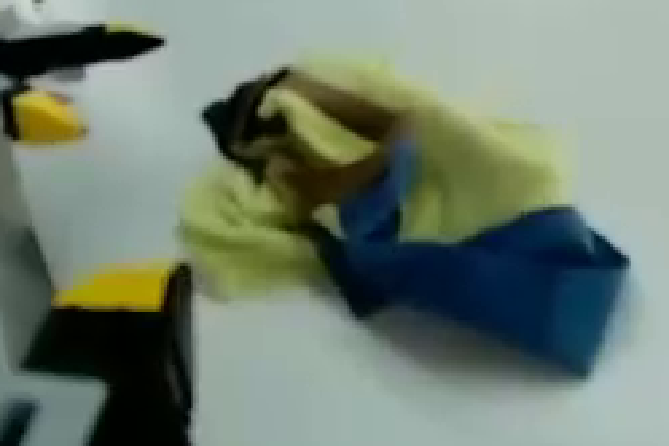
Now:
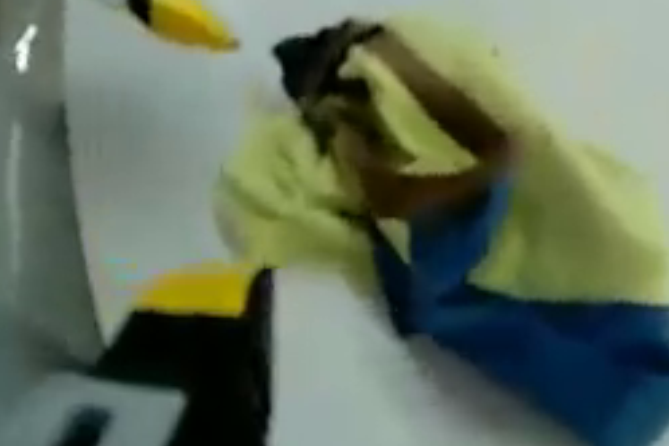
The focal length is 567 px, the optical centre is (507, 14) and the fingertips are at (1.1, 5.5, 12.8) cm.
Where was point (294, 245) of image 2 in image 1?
[251, 267]
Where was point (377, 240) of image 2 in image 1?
[317, 236]
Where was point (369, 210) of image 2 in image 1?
[305, 213]
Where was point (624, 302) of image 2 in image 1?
[525, 213]
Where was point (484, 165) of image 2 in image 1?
[385, 143]
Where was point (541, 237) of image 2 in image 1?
[451, 188]
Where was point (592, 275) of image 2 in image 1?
[494, 200]
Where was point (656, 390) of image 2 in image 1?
[582, 283]
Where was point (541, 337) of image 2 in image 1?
[464, 260]
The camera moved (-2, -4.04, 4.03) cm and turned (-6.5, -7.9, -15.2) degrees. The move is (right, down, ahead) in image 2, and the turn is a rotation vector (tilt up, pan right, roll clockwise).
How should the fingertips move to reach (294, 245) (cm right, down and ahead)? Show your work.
In image 1: (251, 267)
Lens distortion: large, but it has little effect on this depth
Without the rotation = (251, 267) rotated by (6.5, 7.9, 15.2) degrees = (303, 124)
Disparity in y = 124 - 245 = -121 px
Pixels from centre = 124 - 14 = 110 px
Depth = (focal length × move down - pixels from centre × move ahead) / disparity = (567 × (-4.04) - 110 × 4.03) / (-121) = (-2290.68 - 443.3) / (-121) = -2733.98 / (-121) = 22.6 cm
Right of the camera ≈ -9.5 cm
Down from the camera ≈ 10.3 cm
Offset = (right, down, depth) - fingertips = (-9.5, 10.3, 22.6) - (1.1, 5.5, 12.8) = (-10.6, 4.8, 9.8) cm
Between the fingers? no
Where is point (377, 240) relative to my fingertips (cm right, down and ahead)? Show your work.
In image 1: (317, 236)
Lens distortion: large, but it has little effect on this depth
Without the rotation = (317, 236) rotated by (6.5, 7.9, 15.2) degrees = (365, 115)
Disparity in y = 115 - 240 = -125 px
Pixels from centre = 115 - 14 = 101 px
Depth = (focal length × move down - pixels from centre × move ahead) / disparity = (567 × (-4.04) - 101 × 4.03) / (-125) = (-2290.68 - 407.03) / (-125) = -2697.71 / (-125) = 21.6 cm
Right of the camera ≈ -5.3 cm
Down from the camera ≈ 9.3 cm
Offset = (right, down, depth) - fingertips = (-5.3, 9.3, 21.6) - (1.1, 5.5, 12.8) = (-6.4, 3.8, 8.8) cm
Between the fingers? no
